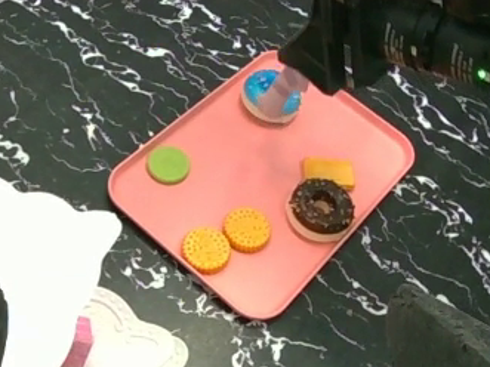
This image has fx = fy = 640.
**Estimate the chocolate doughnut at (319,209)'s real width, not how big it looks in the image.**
about 68 millimeters

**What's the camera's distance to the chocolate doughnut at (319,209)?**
about 653 millimeters

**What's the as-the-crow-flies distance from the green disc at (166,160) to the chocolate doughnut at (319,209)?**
about 166 millimeters

